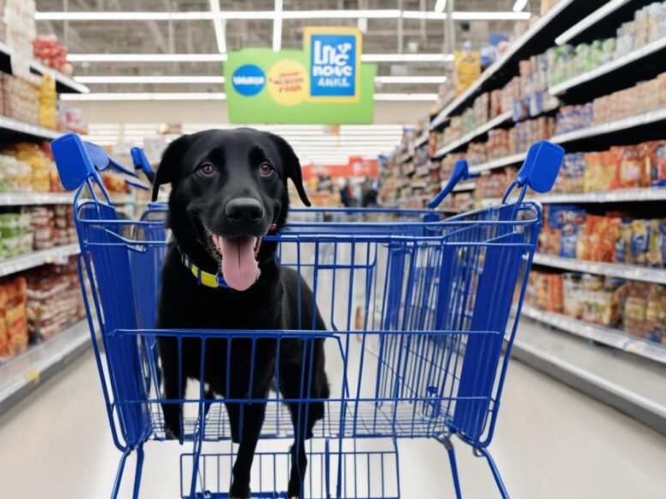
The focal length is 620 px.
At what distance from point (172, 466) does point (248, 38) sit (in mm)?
14665

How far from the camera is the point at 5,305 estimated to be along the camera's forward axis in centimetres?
338

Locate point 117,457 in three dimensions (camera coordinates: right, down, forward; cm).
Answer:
(-85, 82, 242)

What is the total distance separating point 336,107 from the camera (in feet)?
31.5

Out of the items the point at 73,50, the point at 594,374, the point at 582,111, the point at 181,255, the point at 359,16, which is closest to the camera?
the point at 181,255

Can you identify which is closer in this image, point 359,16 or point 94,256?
point 94,256

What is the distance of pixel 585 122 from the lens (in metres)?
3.95

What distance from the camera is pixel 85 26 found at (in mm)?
14481

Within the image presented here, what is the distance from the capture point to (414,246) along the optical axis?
116cm

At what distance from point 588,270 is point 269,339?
2827mm

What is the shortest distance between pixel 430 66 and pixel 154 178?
16245 mm

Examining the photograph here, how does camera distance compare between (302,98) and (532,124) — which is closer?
(532,124)

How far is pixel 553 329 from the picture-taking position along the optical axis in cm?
458

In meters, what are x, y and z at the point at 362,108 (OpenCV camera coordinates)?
(0.46, -2.21, 9.80)

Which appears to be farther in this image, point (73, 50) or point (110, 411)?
point (73, 50)

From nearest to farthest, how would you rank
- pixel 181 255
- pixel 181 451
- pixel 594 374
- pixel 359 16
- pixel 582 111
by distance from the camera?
pixel 181 255, pixel 181 451, pixel 594 374, pixel 582 111, pixel 359 16

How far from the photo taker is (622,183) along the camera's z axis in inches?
139

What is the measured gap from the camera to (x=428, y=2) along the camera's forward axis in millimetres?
13625

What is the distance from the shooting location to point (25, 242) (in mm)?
3826

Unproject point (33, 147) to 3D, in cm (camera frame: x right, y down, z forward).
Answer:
(-199, -68, 408)

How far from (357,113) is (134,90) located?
40.1 feet

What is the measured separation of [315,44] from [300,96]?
2.88ft

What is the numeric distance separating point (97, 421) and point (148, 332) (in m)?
2.01
